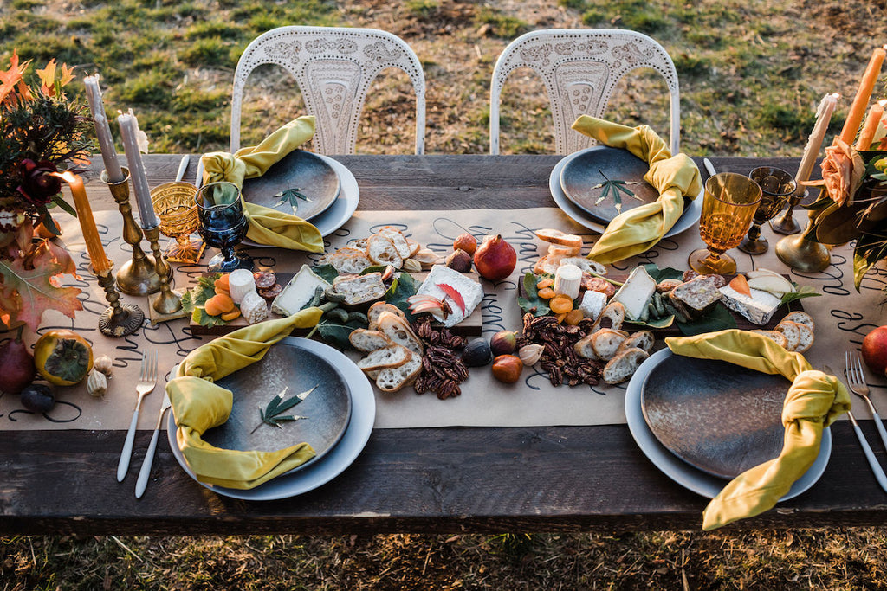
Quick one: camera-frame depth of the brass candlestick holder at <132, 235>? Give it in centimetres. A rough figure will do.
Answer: 143 cm
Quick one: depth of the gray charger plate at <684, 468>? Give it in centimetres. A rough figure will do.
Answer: 126 cm
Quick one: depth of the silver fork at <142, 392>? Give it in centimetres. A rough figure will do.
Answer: 135 cm
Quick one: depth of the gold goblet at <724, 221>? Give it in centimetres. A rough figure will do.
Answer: 148 cm
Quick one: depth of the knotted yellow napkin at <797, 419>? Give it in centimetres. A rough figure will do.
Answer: 126 cm
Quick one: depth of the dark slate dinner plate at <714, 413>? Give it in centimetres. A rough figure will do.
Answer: 133 cm
